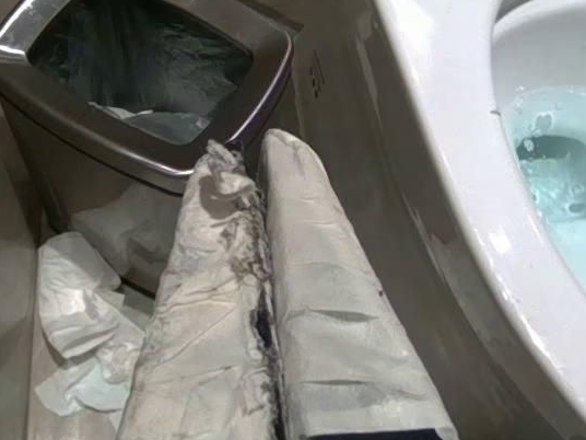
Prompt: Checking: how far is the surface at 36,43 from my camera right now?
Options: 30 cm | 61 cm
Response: 61 cm

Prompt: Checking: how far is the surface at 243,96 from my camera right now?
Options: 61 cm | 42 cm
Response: 61 cm

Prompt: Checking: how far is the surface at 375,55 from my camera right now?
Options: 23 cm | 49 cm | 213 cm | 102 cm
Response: 49 cm

